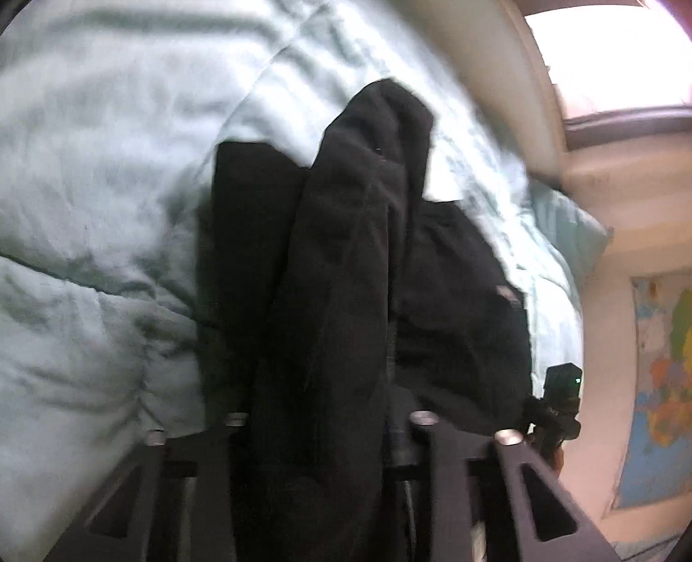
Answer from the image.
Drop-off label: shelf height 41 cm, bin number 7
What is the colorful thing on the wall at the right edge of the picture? A map
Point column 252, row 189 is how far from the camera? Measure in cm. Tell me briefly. The depth is 11.7 cm.
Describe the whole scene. A dark piece of clothing is spread on a pale blue-green quilted cover, with a gripper reaching over it from the bottom of the view. On the right, a small black device is visible near the edge of the clothing, and a colorful map hangs on a light wall. A bright window is at the top right.
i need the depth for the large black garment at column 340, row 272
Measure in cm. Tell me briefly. The large black garment at column 340, row 272 sits about 10.1 cm away.
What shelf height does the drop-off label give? 41 cm
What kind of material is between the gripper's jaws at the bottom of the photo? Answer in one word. Fabric
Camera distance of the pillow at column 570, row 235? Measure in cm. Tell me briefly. 68.1 cm from the camera.
